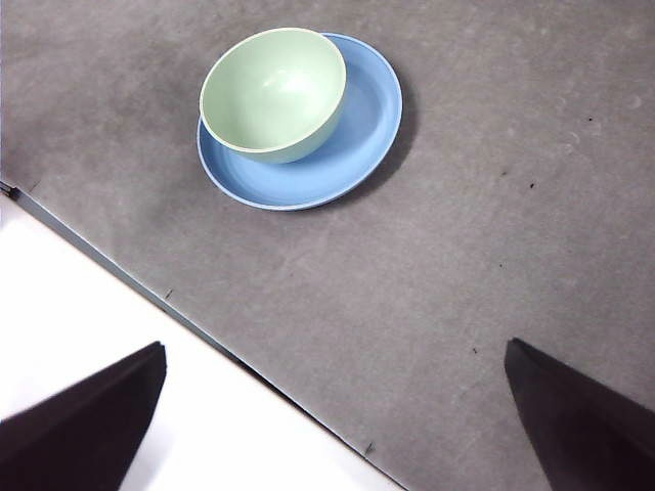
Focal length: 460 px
<question>left or right to line up w/ the green bowl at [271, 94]?</question>
<answer>Left</answer>
<question>How far apart are the jaw tips and the blue plate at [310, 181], in millimetres? A rough figure will do.</question>
<answer>318 mm</answer>
<question>vertical offset of the green bowl from the tool axis in the gripper frame, in millimetres? A rough figure will do.</question>
<answer>44 mm up</answer>
<question>Along the line the hand is pointing, how far ahead of the fingertips does the green bowl lie, in millimetres? A rough figure will do.</question>
<answer>390 mm</answer>
